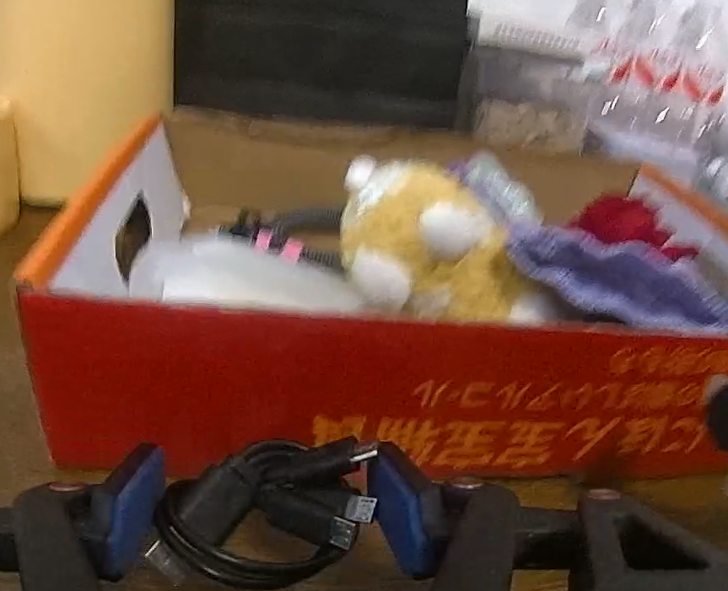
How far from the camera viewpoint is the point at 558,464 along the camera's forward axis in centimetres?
21.3

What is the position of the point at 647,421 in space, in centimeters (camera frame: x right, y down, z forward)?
(10.3, 4.4, 20.7)

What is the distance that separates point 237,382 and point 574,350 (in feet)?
0.332

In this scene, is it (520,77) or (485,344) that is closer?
(485,344)

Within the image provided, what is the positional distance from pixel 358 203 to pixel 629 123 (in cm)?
48.2

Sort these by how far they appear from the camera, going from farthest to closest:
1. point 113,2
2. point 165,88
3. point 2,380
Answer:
1. point 165,88
2. point 113,2
3. point 2,380

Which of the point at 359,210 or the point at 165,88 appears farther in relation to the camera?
the point at 165,88

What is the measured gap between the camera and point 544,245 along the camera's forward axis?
0.215 m

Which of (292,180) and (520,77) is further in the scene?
(520,77)

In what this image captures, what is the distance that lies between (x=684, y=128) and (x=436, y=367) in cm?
57.0

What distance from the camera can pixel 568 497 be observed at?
0.214m

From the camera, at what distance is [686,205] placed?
35.4cm

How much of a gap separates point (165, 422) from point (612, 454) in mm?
157

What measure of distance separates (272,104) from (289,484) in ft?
1.413

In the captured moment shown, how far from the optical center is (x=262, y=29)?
0.491 metres

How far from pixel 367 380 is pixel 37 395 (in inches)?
4.02

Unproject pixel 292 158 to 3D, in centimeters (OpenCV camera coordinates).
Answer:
(-4.3, -8.4, 37.7)

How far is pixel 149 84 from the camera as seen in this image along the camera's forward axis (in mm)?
399

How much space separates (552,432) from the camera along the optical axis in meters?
0.203

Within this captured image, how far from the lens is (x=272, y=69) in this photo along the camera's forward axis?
506 millimetres

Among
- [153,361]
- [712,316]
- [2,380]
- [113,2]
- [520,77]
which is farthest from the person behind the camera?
[520,77]

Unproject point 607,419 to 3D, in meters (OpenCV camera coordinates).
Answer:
(0.085, 0.042, 0.203)

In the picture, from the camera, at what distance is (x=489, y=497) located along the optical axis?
0.102 m
